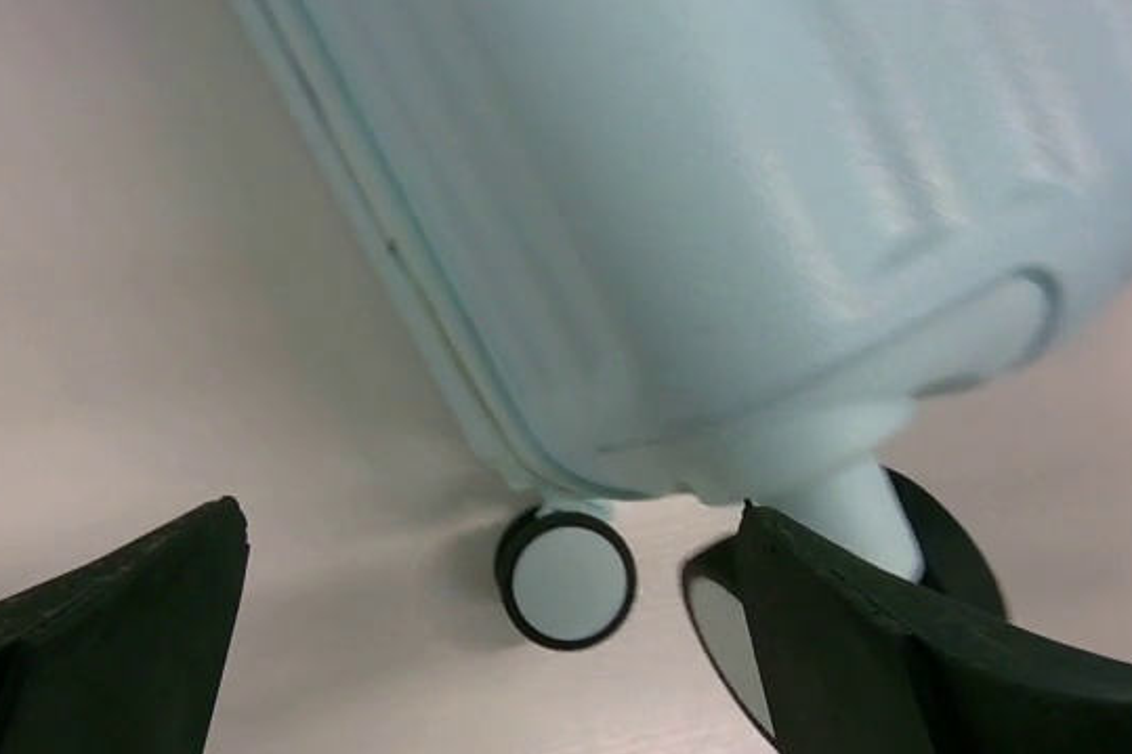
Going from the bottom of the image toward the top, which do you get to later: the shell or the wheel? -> The shell
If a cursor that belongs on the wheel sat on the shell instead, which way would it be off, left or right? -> Right
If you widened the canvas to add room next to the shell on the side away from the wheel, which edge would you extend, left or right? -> Right
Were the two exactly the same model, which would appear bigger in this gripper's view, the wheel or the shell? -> The shell
